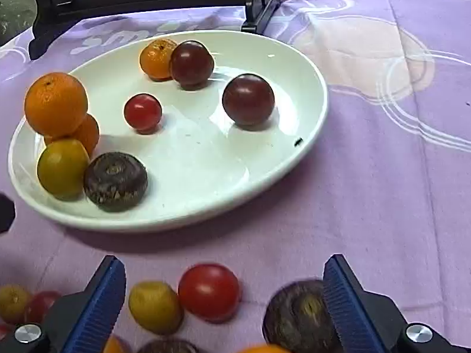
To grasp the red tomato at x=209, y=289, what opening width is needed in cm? Just about 3.0 cm.
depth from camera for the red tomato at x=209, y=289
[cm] 16.7 cm.
